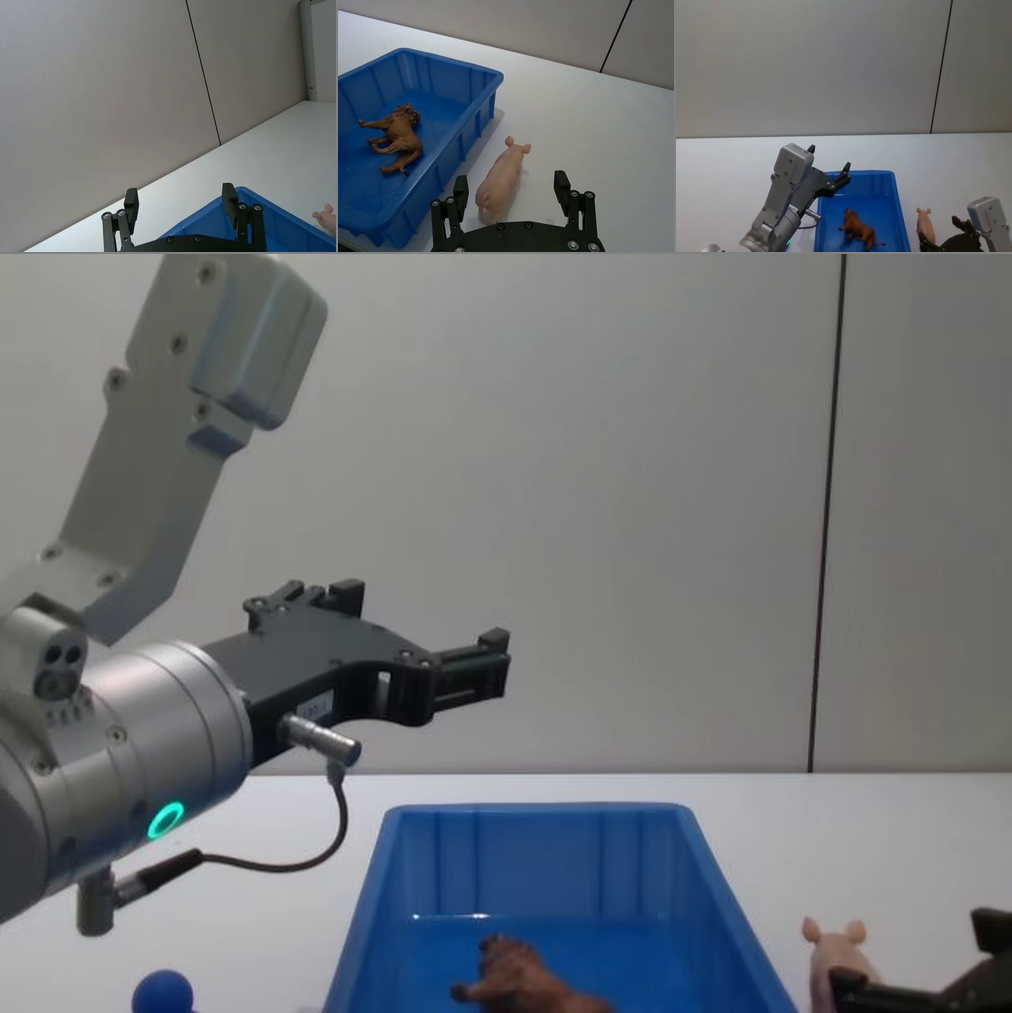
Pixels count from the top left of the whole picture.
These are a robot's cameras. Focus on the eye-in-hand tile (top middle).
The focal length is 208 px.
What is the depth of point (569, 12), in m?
0.446
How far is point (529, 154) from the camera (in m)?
0.284
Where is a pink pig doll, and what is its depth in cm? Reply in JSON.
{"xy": [501, 178], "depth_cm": 19.4}
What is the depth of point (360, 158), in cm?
24.7
